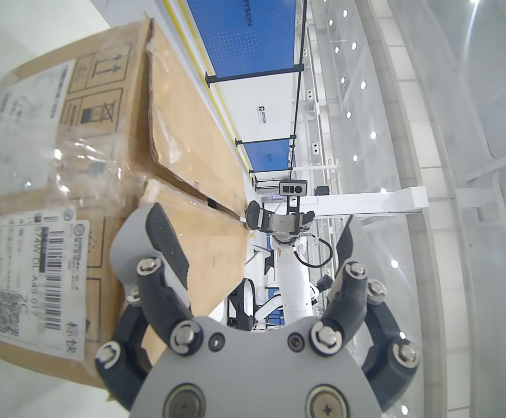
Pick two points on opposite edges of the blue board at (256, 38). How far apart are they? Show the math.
Actual size ≈ 91.9 cm
Endpoints: (202, 38), (294, 38)
Size in pixels = 294 − 202 = 92 px
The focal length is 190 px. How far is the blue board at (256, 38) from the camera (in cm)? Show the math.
Depth = focal length × actual size / size in pixels = 190 × 91.9 / 92 = 189.8 cm
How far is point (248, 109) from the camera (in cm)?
277.9
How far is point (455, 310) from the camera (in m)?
4.492
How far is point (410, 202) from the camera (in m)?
6.119
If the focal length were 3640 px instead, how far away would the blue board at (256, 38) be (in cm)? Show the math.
Depth = focal length × actual size / size in pixels = 3640 × 91.9 / 92 = 3636.0 cm
